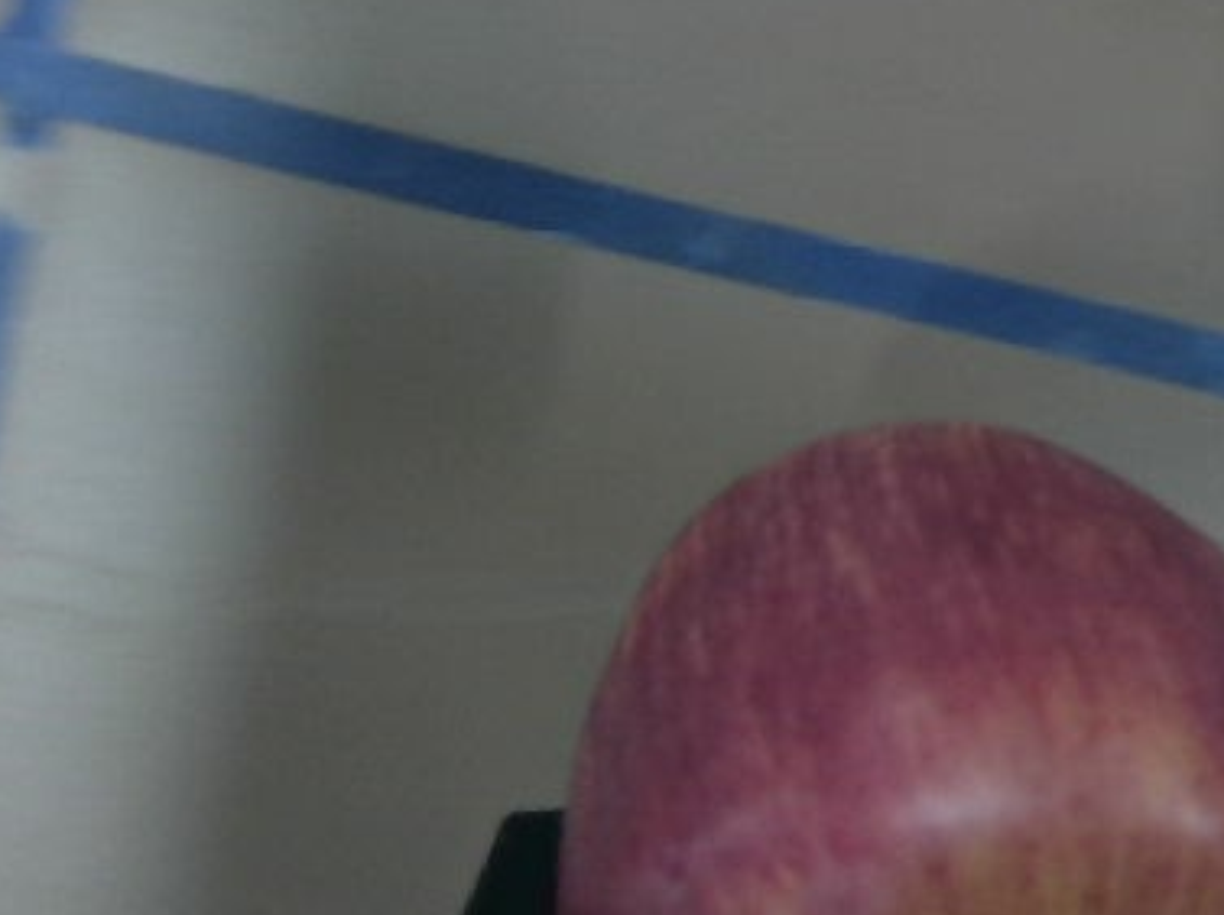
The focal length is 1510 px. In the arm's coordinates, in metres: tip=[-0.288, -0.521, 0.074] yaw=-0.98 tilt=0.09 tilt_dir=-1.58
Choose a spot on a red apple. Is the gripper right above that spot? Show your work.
Red apple: at (972, 796)
Going straight down, the gripper lands at: (943, 863)
Offset right in the picture: about -0.003 m
Offset up in the picture: about 0.025 m
Picture right, in the arm's axes = (cos(yaw), sin(yaw)) = (cos(-0.98), sin(-0.98)) = (0.557, -0.830)
Picture up, in the arm's axes = (-sin(yaw), cos(yaw)) = (0.830, 0.557)
Move = offset right * picture right + offset up * picture up = -0.003 * (0.557, -0.830) + 0.025 * (0.830, 0.557) = (0.019, 0.016) m
Target = tip + move = (-0.288, -0.521) + (0.019, 0.016) = (-0.269, -0.505) m
Length of the move = sqrt(0.019^2 + 0.016^2) = 0.025 m
Lined up (within 0.02 m)? 0.025 >= 0.02, so no
